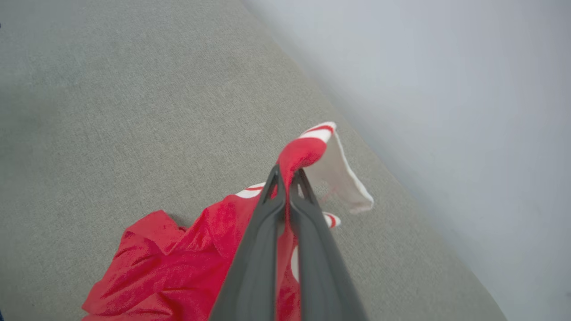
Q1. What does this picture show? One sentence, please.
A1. A dark gripper is pinching a crumpled red and white piece of cloth above a grey surface.

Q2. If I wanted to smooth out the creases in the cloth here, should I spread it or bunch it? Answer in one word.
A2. Spread

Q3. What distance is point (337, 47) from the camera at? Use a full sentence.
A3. Point (337, 47) has a depth from the camera of 20.2 inches.

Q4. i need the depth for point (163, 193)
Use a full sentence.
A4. Measured from the camera, point (163, 193) is 10.6 inches away.

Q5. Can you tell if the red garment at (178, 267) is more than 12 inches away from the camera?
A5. No.

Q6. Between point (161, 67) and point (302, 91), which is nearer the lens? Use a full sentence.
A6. Looking at point (302, 91) and point (161, 67), what sits nearer the lens is point (161, 67).

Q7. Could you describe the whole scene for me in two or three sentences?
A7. A dark gripper reaches in from the bottom of the view and appears to be holding up part of a bright red piece of fabric with white patterning. The rest of the fabric lies crumpled on a plain grey surface. A pale, smooth area fills the upper right, beyond the slanting edge of the grey surface.

